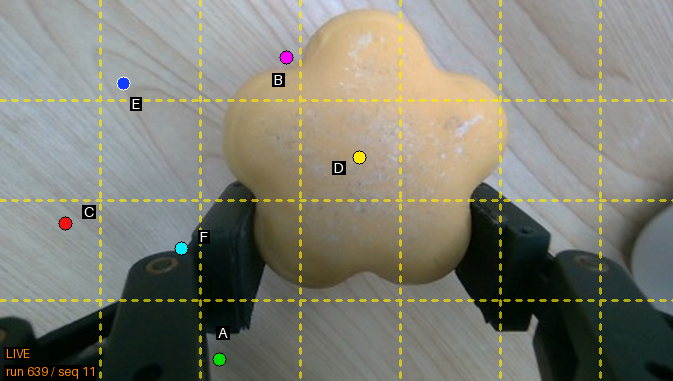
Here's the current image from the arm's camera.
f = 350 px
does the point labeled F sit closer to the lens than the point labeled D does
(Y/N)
N.
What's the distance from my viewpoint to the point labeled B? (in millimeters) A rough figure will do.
112 mm.
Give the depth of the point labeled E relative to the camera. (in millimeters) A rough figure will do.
110 mm.
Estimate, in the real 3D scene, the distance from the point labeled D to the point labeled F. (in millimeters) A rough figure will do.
85 mm.
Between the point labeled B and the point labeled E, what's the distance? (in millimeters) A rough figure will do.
53 mm.
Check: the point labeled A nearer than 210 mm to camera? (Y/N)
Y.
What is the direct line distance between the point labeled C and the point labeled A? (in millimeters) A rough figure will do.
74 mm.
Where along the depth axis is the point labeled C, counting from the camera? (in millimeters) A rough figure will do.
119 mm.
